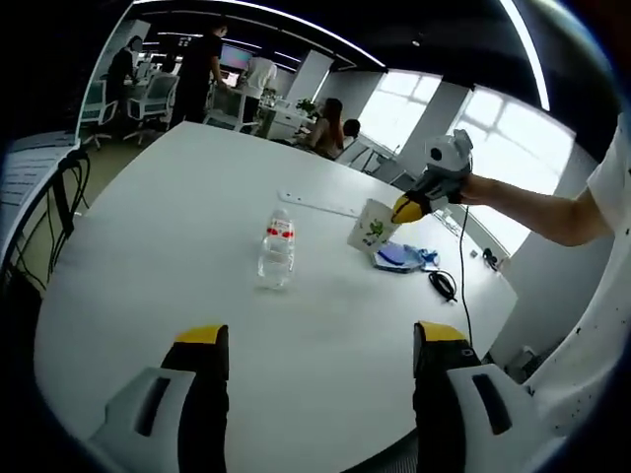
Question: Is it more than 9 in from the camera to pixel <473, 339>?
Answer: yes

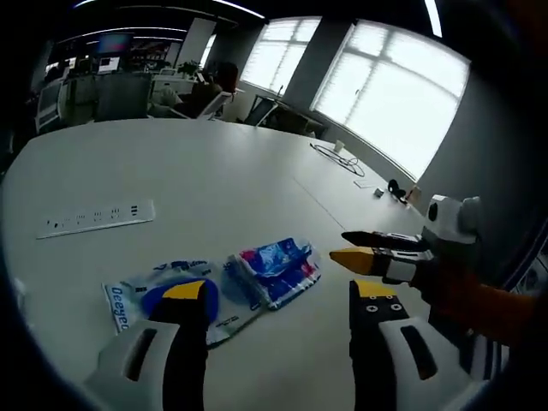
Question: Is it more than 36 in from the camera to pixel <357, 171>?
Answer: yes

